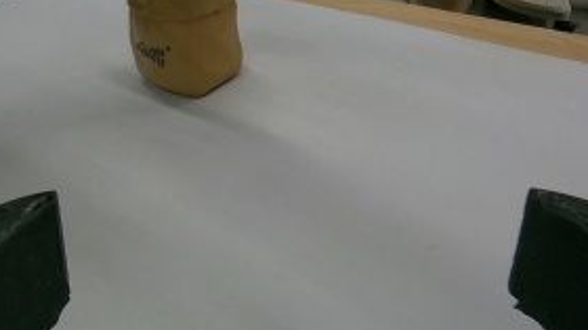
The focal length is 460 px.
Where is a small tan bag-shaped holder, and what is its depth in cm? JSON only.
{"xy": [183, 22], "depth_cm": 29.8}
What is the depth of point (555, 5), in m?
1.602
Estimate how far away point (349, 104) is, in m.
0.310
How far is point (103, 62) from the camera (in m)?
0.396
